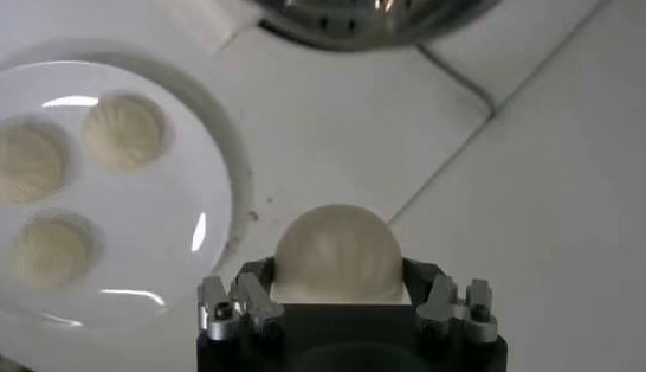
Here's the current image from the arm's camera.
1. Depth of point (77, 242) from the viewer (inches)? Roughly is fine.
The depth is 19 inches.
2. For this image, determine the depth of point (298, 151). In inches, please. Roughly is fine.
20 inches or so.
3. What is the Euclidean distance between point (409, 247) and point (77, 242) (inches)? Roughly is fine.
It comes to 17 inches.
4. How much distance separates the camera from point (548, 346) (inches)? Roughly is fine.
I'd say 26 inches.
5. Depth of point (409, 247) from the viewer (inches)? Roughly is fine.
Close to 22 inches.
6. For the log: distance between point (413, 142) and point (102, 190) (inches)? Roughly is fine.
My estimate is 16 inches.
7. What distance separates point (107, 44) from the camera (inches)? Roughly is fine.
The camera is 16 inches from point (107, 44).
